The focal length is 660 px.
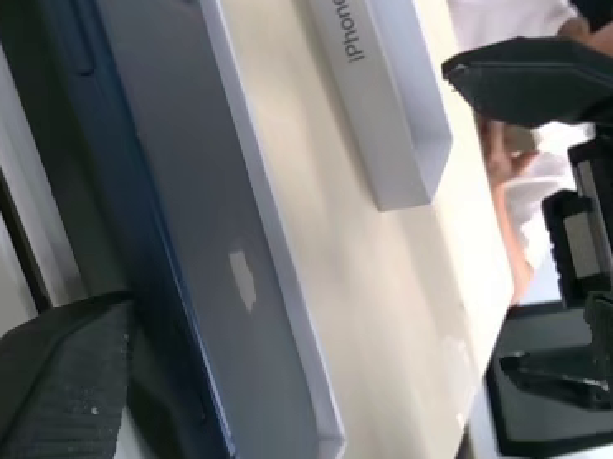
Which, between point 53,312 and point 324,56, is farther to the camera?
point 324,56

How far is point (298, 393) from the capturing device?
17.2 cm

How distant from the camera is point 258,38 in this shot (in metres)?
0.241

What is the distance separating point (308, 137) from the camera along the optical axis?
0.264m

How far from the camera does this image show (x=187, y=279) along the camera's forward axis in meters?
0.100

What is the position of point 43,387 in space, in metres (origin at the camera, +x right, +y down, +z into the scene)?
(-0.027, 0.016, 0.067)

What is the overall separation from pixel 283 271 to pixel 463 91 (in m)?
0.070

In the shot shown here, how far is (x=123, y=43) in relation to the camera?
0.326 feet

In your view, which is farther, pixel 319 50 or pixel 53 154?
pixel 319 50

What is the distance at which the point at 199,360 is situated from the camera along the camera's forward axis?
0.324 ft

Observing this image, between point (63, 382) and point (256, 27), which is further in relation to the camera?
point (256, 27)

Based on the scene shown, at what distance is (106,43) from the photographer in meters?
0.095

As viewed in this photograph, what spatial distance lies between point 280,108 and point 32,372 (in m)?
0.188

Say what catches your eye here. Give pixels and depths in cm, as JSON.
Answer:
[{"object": "white lid", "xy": [359, 32], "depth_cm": 29.7}]

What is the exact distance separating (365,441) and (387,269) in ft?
0.302

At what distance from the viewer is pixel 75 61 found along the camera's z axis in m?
0.094

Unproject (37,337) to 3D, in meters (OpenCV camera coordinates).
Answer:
(-0.032, 0.013, 0.076)

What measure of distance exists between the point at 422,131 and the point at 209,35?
0.227 m
